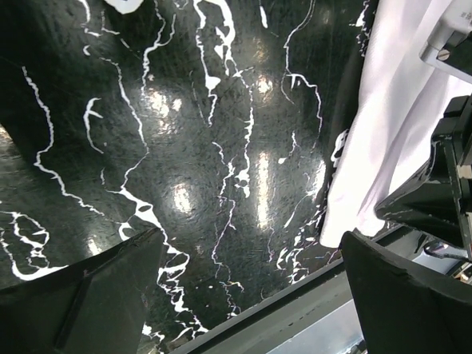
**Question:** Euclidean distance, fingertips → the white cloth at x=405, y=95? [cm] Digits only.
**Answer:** 17.4

